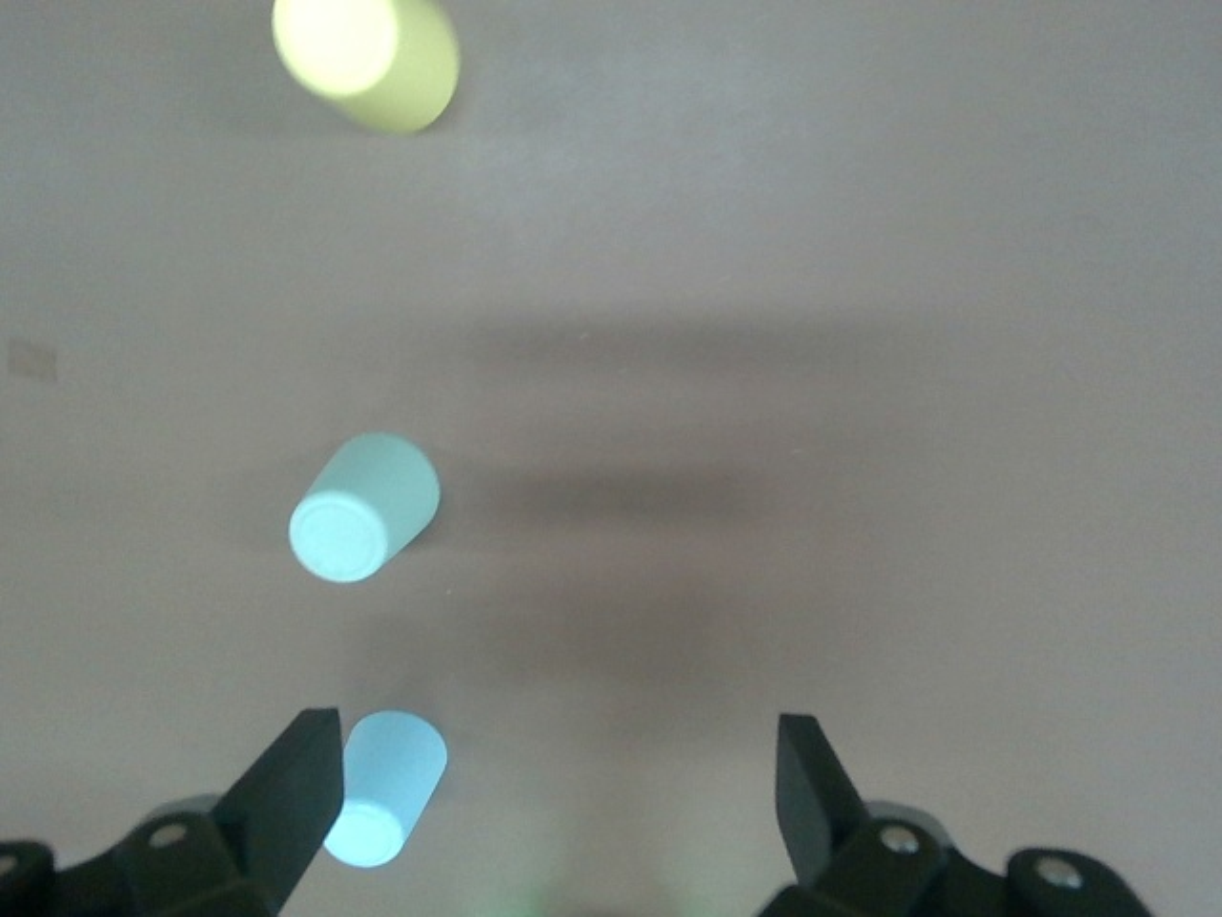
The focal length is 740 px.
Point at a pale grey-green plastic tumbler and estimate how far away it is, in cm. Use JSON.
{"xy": [375, 495], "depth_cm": 41.8}
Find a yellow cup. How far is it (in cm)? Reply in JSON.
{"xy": [379, 58], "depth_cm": 33.6}
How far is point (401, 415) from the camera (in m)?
0.475
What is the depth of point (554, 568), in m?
0.507
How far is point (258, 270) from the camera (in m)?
0.447
